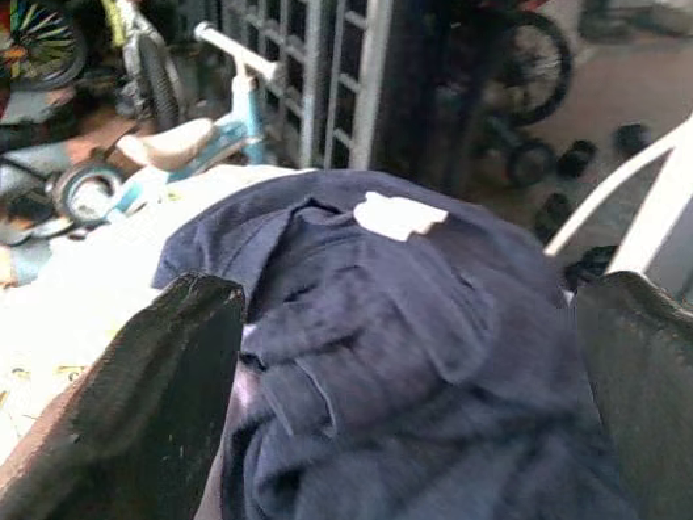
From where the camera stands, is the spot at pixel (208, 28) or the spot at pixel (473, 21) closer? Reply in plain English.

When the spot at pixel (208, 28) and the spot at pixel (473, 21) are compared by distance to the camera, the closer is the spot at pixel (473, 21).

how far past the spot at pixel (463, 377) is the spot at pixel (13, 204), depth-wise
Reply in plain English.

The spot at pixel (13, 204) is more remote from the camera than the spot at pixel (463, 377) by 1.15 meters.

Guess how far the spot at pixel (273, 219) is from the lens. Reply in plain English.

Along the camera's viewing axis, the spot at pixel (273, 219) is 0.26 meters out.

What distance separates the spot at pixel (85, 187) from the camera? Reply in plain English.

From the lens, the spot at pixel (85, 187) is about 1.27 meters away.

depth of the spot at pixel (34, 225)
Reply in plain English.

The spot at pixel (34, 225) sits 1.28 meters from the camera.

